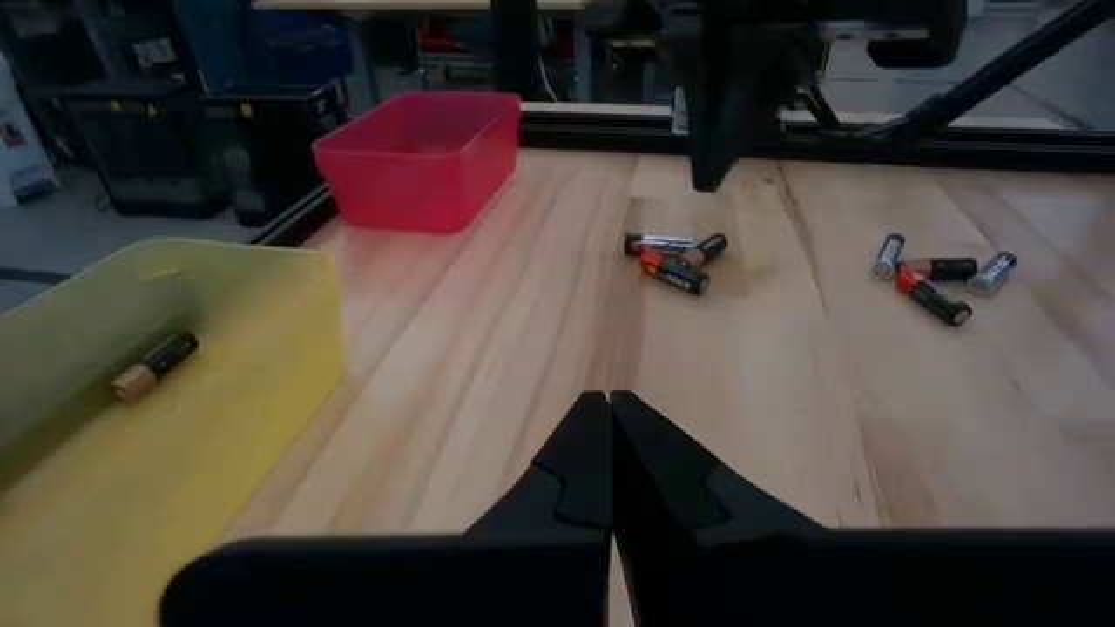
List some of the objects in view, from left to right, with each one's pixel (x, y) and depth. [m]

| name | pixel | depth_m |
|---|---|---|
| yellow plastic bin | [103, 500] | 0.173 |
| battery | [141, 377] | 0.300 |
| black storage bin | [141, 136] | 2.313 |
| black storage bin | [263, 136] | 2.191 |
| red plastic bin | [417, 161] | 0.419 |
| battery | [635, 244] | 0.413 |
| battery | [676, 272] | 0.377 |
| battery | [709, 249] | 0.403 |
| battery | [887, 258] | 0.385 |
| battery | [934, 269] | 0.375 |
| battery | [948, 309] | 0.340 |
| battery | [990, 277] | 0.365 |

